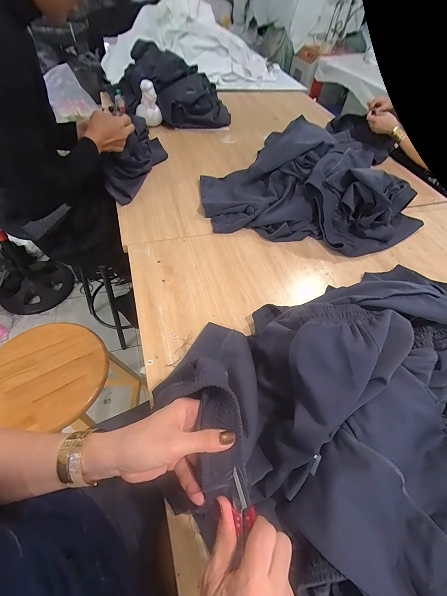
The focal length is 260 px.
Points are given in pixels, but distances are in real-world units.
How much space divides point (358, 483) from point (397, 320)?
0.22m

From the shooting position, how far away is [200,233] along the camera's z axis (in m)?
0.75

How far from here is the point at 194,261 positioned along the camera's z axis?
2.243 ft

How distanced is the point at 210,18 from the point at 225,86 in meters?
0.34

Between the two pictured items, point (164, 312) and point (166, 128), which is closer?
point (164, 312)

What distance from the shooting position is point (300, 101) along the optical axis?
49.14 inches

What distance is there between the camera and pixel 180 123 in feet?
3.58

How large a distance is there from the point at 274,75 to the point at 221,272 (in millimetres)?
1733

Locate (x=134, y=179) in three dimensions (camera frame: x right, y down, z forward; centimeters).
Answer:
(-29.0, -38.6, 85.3)

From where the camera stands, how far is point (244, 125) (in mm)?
1169

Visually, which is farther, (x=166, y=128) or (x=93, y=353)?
(x=166, y=128)

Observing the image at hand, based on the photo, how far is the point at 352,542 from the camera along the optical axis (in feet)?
0.99

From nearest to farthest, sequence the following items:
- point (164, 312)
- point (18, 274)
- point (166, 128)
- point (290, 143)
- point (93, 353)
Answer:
1. point (164, 312)
2. point (93, 353)
3. point (290, 143)
4. point (166, 128)
5. point (18, 274)

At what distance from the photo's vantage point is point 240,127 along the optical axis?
1.16 meters

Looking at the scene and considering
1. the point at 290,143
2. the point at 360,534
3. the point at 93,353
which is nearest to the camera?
the point at 360,534

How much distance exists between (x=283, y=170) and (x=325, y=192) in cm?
15.1

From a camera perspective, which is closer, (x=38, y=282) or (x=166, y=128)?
(x=166, y=128)

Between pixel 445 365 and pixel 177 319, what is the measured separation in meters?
0.48

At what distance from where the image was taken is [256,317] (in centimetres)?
56.7

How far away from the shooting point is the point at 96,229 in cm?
76.6

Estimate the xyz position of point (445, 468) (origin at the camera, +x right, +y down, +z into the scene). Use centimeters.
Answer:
(28.4, 21.8, 33.4)

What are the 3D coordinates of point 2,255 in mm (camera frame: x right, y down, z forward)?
(-1215, -236, 1438)

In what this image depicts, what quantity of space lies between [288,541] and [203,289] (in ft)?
1.57
